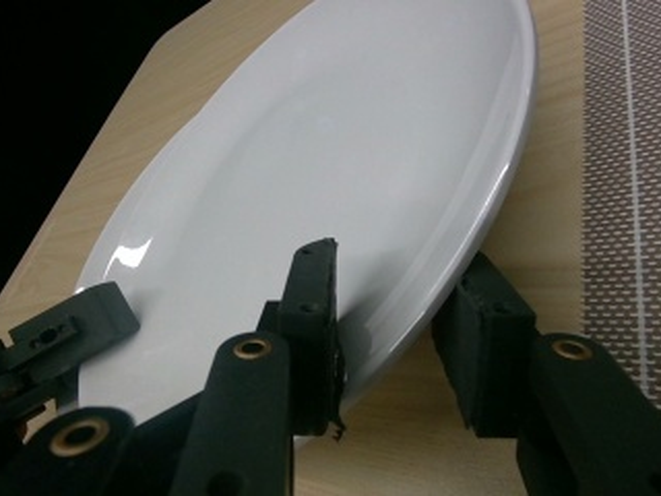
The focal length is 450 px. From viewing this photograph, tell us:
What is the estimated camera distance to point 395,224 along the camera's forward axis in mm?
128

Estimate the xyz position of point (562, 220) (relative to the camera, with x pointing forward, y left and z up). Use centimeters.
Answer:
(12.7, -6.7, 0.8)

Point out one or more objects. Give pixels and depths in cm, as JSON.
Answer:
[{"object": "top plate", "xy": [323, 156], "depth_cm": 18.4}]

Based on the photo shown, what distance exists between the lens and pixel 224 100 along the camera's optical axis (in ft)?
0.786

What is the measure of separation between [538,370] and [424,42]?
0.136 meters

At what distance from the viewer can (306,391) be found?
0.072 metres

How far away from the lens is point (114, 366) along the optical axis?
18.0cm

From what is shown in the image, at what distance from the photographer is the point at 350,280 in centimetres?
12.7

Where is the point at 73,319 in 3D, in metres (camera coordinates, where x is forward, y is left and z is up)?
(0.175, 0.099, -0.027)

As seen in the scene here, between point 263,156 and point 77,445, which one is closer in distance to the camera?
point 77,445

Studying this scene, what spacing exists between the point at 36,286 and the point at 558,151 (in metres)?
0.407

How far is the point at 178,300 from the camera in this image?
193 mm

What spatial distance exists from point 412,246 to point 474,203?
3.2 cm

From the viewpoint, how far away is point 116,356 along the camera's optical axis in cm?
18.4

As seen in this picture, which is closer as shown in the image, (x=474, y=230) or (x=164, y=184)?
(x=474, y=230)

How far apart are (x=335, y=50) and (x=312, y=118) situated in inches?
1.30

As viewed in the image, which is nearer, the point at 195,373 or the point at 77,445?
the point at 77,445

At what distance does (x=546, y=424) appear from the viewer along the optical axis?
6.6cm
